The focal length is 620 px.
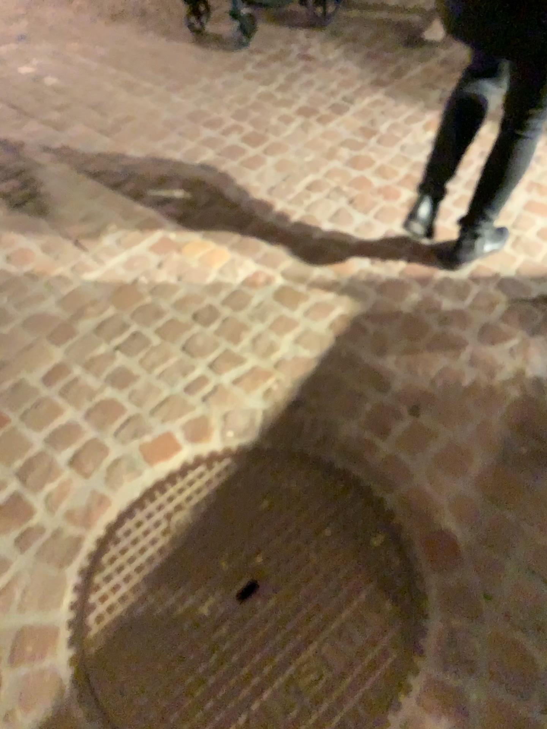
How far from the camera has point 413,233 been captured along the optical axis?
1861mm

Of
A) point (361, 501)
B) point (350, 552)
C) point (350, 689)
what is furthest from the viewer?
point (361, 501)

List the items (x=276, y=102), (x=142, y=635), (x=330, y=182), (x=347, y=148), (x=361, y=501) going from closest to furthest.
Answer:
1. (x=142, y=635)
2. (x=361, y=501)
3. (x=330, y=182)
4. (x=347, y=148)
5. (x=276, y=102)

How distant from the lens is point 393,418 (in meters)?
1.56

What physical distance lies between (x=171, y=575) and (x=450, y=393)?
0.83m

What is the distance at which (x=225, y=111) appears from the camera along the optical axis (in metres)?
2.75

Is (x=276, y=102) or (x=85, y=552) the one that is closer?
(x=85, y=552)

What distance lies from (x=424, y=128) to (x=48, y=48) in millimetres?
2011

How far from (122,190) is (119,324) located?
0.73m

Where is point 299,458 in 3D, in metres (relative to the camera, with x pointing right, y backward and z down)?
(0.07, -1.49, 0.25)

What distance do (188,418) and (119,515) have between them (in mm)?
305

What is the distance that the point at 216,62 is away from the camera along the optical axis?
3.06 meters

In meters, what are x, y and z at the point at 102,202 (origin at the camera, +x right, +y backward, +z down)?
(-0.63, -2.30, -0.58)

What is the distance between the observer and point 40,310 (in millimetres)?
1924

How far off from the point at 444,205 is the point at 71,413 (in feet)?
4.29

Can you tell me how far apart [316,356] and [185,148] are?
4.22 feet

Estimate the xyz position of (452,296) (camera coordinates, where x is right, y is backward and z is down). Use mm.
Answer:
(549, -1872, -185)

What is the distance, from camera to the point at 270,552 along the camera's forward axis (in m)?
1.33

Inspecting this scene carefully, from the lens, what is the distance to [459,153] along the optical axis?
5.94 feet

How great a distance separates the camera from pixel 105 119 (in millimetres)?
2705

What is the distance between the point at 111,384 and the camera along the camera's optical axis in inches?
66.8

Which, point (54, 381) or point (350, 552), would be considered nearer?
point (350, 552)

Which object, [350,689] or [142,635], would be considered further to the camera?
[142,635]
